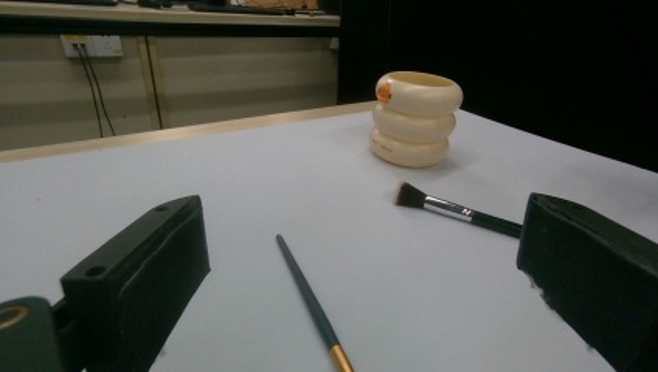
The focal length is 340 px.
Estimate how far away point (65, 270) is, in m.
0.228
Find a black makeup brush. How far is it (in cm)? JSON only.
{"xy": [455, 208], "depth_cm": 32.1}
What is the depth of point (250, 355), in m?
0.186
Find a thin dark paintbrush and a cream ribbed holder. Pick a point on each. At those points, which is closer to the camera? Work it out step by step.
Thin dark paintbrush: pixel (311, 298), depth ~ 22.1 cm
Cream ribbed holder: pixel (416, 118), depth ~ 38.1 cm
Compare the depths: 22.1 < 38.1
Answer: thin dark paintbrush
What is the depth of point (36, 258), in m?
0.235
